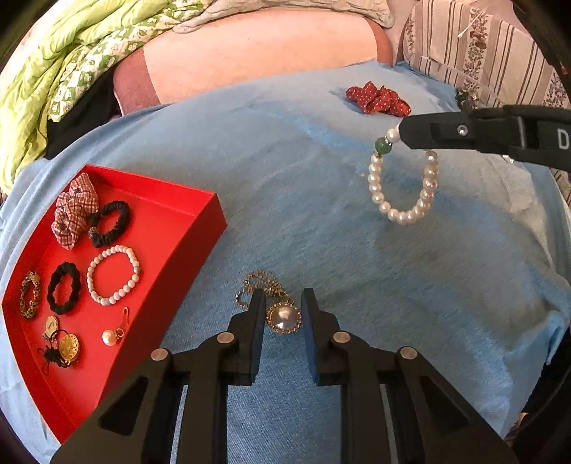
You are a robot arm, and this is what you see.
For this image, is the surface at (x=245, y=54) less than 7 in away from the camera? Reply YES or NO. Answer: NO
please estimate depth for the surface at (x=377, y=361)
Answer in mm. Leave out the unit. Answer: 68
